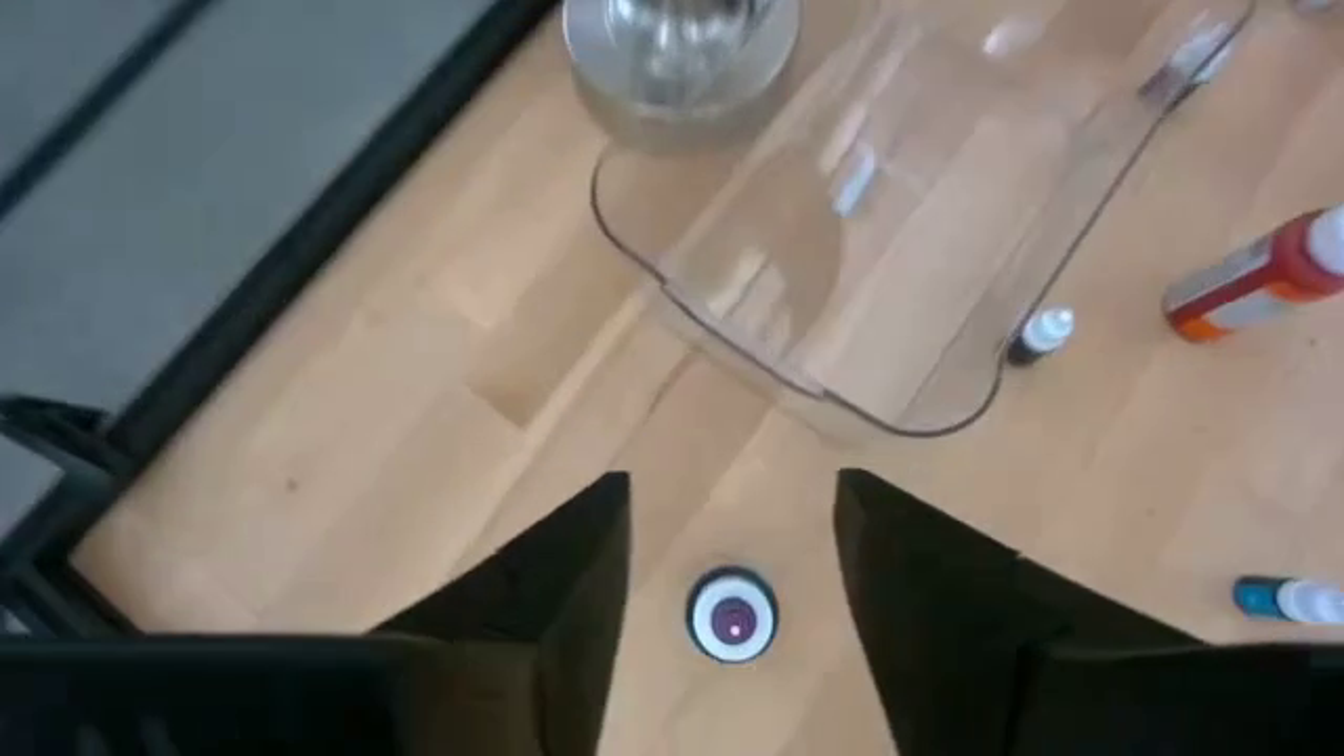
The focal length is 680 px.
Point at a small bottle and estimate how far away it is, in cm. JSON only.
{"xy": [1282, 274], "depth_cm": 27.8}
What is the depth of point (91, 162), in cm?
39.7
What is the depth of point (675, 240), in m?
0.36
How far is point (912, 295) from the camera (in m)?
0.35
